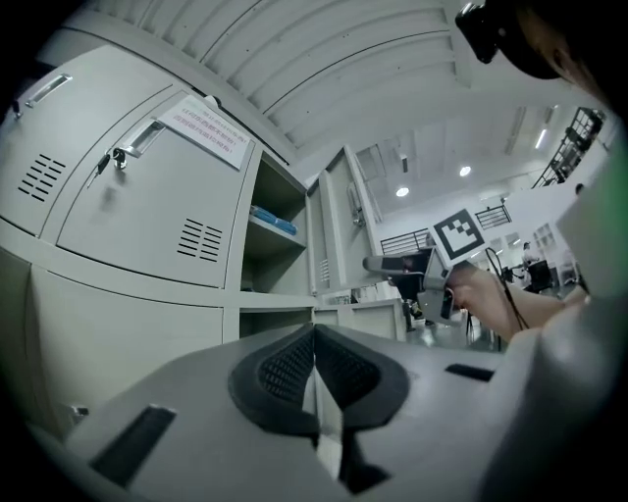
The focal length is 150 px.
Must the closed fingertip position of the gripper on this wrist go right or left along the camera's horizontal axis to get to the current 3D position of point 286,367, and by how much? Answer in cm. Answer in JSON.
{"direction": "left", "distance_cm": 2.3}

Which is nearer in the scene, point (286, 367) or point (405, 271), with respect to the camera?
point (286, 367)

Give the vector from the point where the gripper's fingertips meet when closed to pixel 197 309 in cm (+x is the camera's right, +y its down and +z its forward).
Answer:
(-17.8, 3.3, 7.0)

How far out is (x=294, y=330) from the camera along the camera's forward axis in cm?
9.5

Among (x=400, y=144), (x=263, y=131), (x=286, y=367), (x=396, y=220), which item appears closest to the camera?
(x=286, y=367)

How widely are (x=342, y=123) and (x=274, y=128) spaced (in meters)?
0.641

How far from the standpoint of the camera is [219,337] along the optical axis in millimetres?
193

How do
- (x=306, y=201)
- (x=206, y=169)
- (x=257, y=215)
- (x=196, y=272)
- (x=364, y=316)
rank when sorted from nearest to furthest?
(x=196, y=272) < (x=206, y=169) < (x=364, y=316) < (x=257, y=215) < (x=306, y=201)

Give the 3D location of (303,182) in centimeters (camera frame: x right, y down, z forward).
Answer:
(-3.5, -28.1, 57.6)

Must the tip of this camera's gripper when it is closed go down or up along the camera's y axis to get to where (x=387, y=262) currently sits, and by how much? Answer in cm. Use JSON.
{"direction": "up", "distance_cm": 3.6}

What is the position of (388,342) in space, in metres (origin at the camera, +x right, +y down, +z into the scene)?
(0.043, 0.053, 0.072)

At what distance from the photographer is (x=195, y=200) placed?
0.213 metres

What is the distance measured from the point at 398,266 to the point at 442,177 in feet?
22.963

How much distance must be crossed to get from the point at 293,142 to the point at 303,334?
1.739 m

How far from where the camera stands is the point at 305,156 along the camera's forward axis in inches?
50.49

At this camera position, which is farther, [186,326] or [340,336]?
[186,326]

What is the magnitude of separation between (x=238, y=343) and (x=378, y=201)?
6.713 meters

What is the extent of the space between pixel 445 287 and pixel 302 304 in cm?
32.1

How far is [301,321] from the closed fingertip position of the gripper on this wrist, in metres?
0.425

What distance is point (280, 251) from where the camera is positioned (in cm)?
60.9

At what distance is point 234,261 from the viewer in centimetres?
25.6

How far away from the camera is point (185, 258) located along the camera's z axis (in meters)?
0.185

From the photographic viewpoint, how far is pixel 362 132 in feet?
3.323

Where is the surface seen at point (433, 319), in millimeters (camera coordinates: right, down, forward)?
(176, 99, 170)

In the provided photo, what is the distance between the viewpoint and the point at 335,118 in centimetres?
110.0

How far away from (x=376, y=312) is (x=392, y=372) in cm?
30.2
